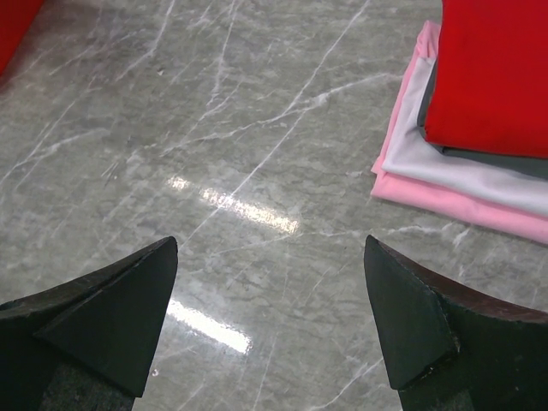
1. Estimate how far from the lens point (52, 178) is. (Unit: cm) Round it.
Around 46 cm.
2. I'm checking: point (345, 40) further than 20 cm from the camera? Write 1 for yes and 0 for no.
1
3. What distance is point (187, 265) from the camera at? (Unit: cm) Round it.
The camera is 39 cm from point (187, 265).
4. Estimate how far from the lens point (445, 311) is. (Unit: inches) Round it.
Around 3 in.
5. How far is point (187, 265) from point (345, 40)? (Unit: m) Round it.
My estimate is 0.33 m.
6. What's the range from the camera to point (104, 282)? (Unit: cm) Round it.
I'd say 9 cm.
